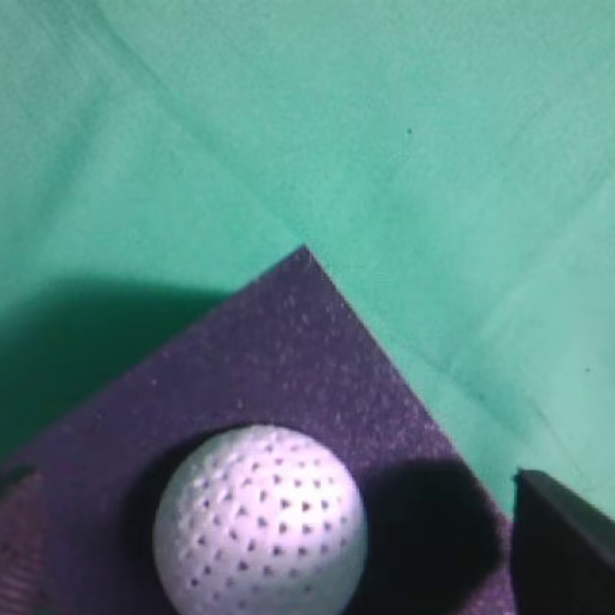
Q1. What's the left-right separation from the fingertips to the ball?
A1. Left 0.2 centimeters

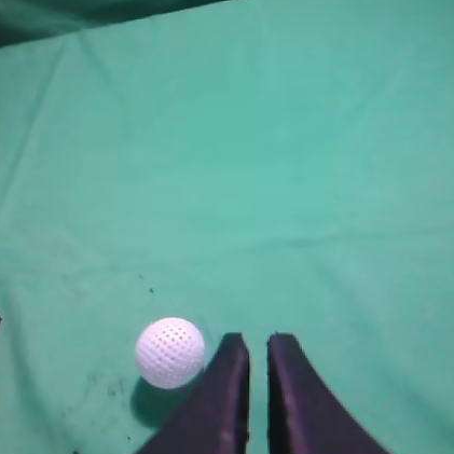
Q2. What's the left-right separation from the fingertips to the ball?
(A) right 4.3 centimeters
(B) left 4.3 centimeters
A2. (B)

